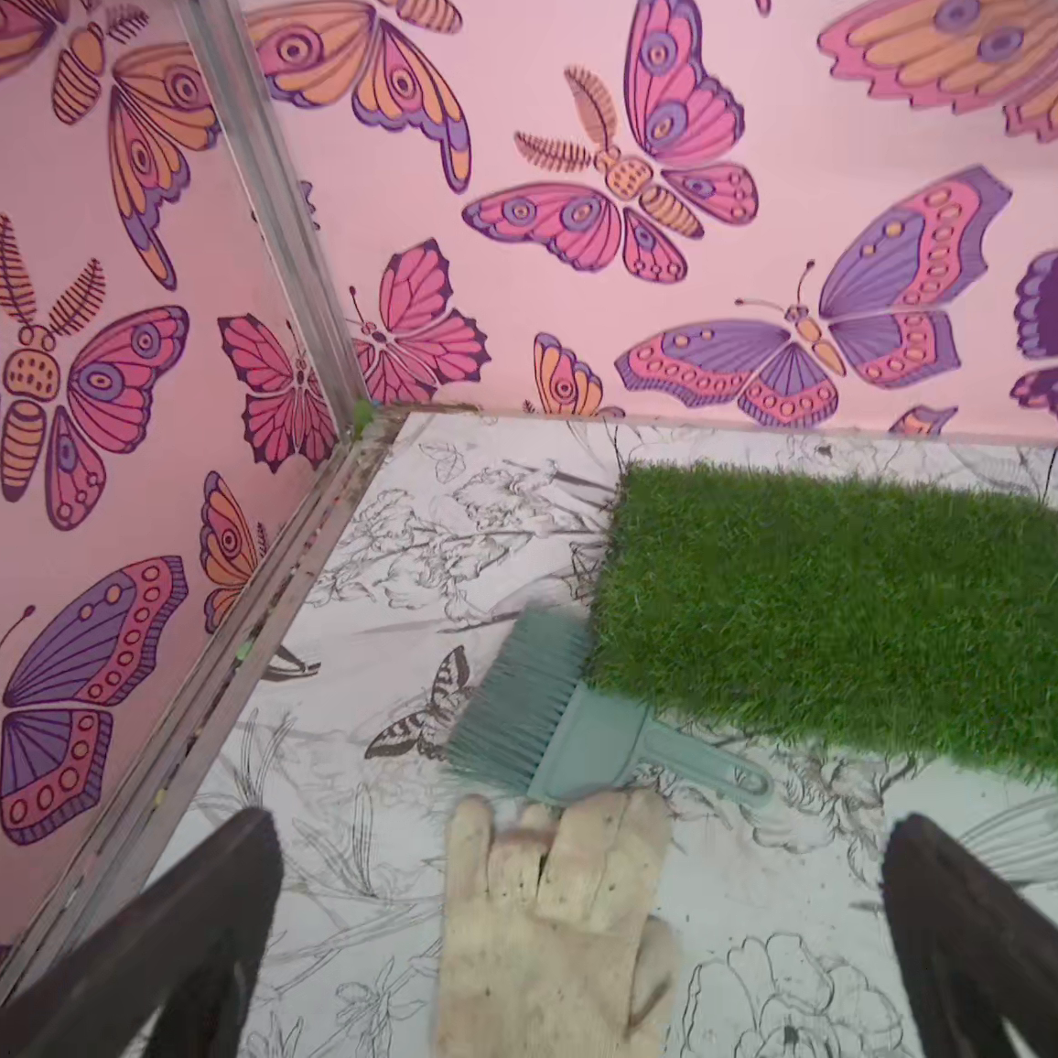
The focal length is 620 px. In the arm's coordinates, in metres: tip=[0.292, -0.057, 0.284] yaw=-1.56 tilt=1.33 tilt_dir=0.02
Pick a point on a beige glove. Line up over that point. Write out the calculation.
Beige glove: pixel (553, 940)
Spot straight below the gripper: below the picture
Gap right in the picture ≈ -0.024 m
Gap up in the picture ≈ 0.060 m
Picture right, in the arm's axes = (cos(yaw), sin(yaw)) = (cos(-1.56), sin(-1.56)) = (0.011, -1.000)
Picture up, in the arm's axes = (-sin(yaw), cos(yaw)) = (1.000, 0.011)
Move = gap right · picture right + gap up · picture up = -0.024 · (0.011, -1.000) + 0.060 · (1.000, 0.011) = (0.060, 0.025) m
Target = tip + move = (0.292, -0.057) + (0.060, 0.025) = (0.352, -0.032) m
Distance to move = √(0.060² + 0.025²) = 0.065 m
Lined up before moving (within 0.02 m)? 0.065 ≥ 0.02, so no
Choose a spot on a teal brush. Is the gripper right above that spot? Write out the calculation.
Teal brush: pixel (545, 719)
Spot straight below the gripper: below the picture
Gap right in the picture ≈ -0.034 m
Gap up in the picture ≈ 0.175 m
Picture right, in the arm's axes = (cos(yaw), sin(yaw)) = (cos(-1.56), sin(-1.56)) = (0.011, -1.000)
Picture up, in the arm's axes = (-sin(yaw), cos(yaw)) = (1.000, 0.011)
Move = gap right · picture right + gap up · picture up = -0.034 · (0.011, -1.000) + 0.175 · (1.000, 0.011) = (0.175, 0.036) m
Target = tip + move = (0.292, -0.057) + (0.175, 0.036) = (0.467, -0.021) m
Distance to move = √(0.175² + 0.036²) = 0.179 m
Lined up (within 0.02 m)? 0.179 ≥ 0.02, so no
